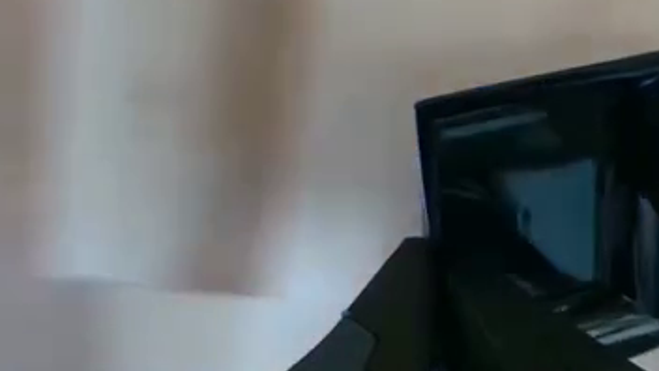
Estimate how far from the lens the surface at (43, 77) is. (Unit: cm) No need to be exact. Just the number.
11
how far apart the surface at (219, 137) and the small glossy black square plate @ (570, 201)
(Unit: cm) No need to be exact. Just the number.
7
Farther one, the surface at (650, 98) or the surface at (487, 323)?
surface at (650, 98)
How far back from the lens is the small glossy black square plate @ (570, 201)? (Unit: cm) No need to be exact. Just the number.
11
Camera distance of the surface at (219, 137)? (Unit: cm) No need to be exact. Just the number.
12
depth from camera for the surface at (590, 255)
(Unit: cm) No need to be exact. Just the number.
11
